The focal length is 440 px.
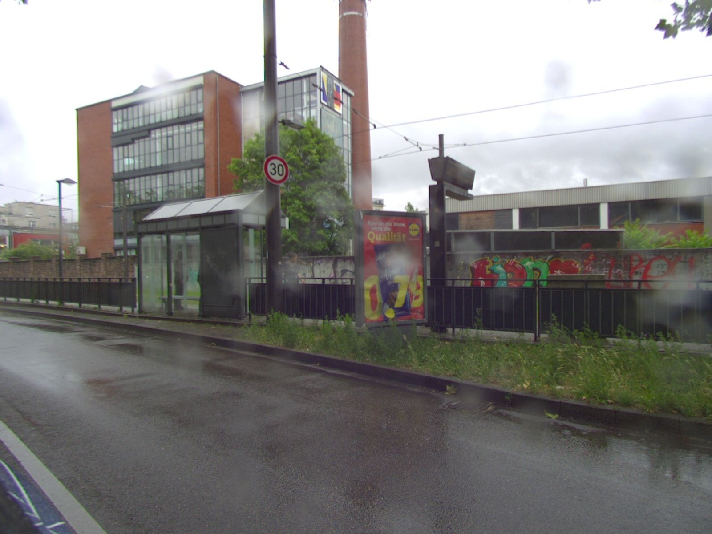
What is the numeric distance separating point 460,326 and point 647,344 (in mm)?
2797

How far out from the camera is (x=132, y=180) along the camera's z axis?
43.1 m

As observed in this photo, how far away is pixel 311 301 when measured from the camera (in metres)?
9.44

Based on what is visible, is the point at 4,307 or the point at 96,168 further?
the point at 96,168

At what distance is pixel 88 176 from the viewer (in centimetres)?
4622

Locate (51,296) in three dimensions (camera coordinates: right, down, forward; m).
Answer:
(-11.23, 1.05, 16.78)

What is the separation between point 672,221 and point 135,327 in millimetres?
21654

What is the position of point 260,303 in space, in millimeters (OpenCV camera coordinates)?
(-2171, 805, 10174)

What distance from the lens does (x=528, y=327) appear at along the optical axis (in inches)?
281

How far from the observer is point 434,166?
8191 millimetres

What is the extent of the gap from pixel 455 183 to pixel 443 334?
115 inches

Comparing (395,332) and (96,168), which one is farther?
(96,168)

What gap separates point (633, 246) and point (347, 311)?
12908mm

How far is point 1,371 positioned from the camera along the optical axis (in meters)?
6.96

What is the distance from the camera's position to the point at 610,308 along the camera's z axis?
650 centimetres

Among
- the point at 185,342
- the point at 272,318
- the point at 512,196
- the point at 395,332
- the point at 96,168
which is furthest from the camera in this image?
the point at 96,168

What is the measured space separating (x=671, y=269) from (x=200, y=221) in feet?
50.0

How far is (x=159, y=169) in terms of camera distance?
137 ft

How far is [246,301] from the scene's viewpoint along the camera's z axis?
34.3 feet

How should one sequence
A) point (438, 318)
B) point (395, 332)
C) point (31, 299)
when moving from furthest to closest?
1. point (31, 299)
2. point (438, 318)
3. point (395, 332)

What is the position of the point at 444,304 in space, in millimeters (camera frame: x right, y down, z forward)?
(1581, 642, 7883)

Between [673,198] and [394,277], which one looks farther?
[673,198]

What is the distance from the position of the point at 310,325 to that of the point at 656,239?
1433cm
